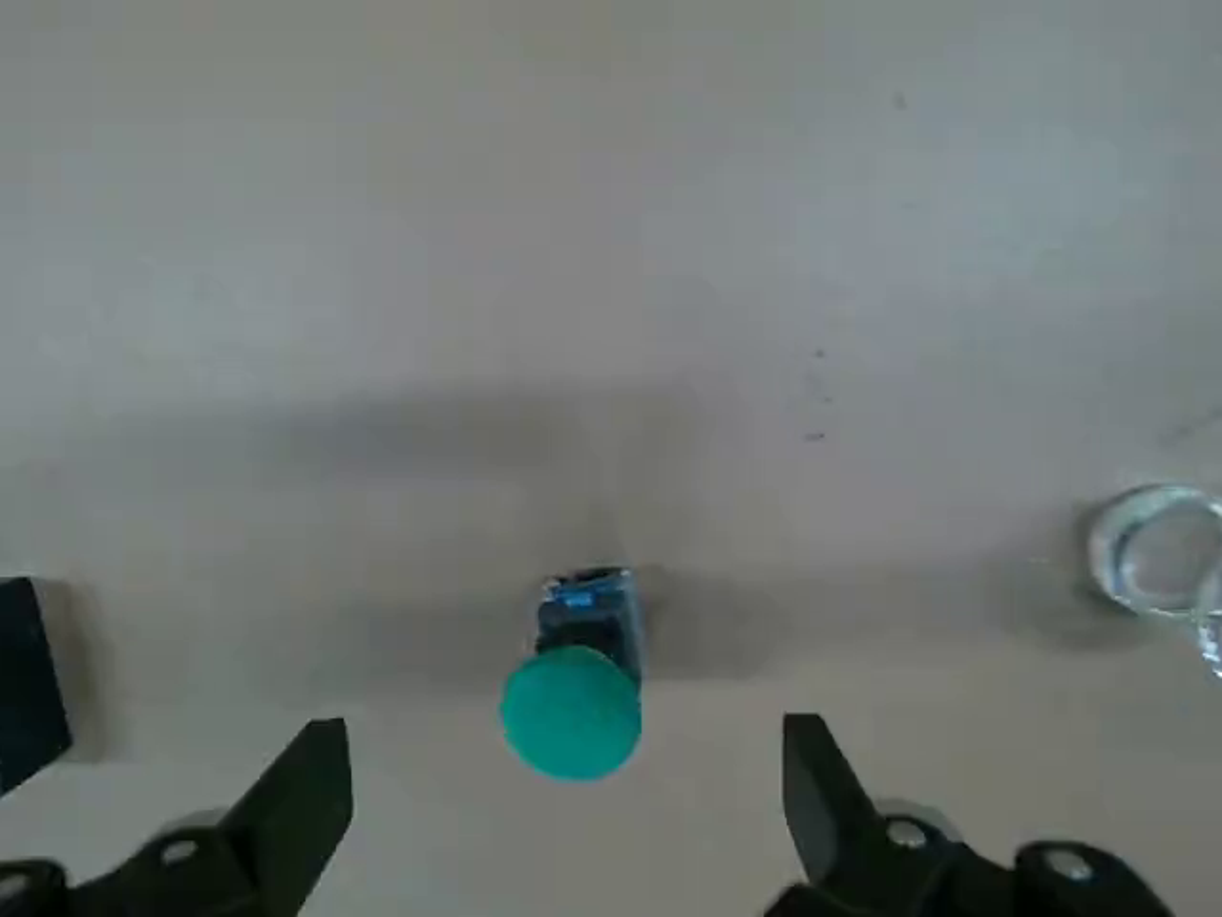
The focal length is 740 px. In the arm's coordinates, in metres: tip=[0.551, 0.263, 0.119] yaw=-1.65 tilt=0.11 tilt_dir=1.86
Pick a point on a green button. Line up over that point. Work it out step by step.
Green button: pixel (571, 711)
Spot straight below the gripper: (622, 565)
Gap right in the image: about -0.007 m
Gap up in the image: about -0.021 m
Image right, in the arm's axes = (cos(yaw), sin(yaw)) = (cos(-1.65), sin(-1.65)) = (-0.079, -0.997)
Image up, in the arm's axes = (-sin(yaw), cos(yaw)) = (0.997, -0.079)
Move = gap right * image right + gap up * image up = -0.007 * (-0.079, -0.997) + (-0.021) * (0.997, -0.079) = (-0.020, 0.009) m
Target = tip + move = (0.551, 0.263) + (-0.020, 0.009) = (0.531, 0.272) m
Length of the move = sqrt((-0.020)^2 + 0.009^2) = 0.022 m
Already lined up (within 0.02 m)? 0.022 >= 0.02, so no
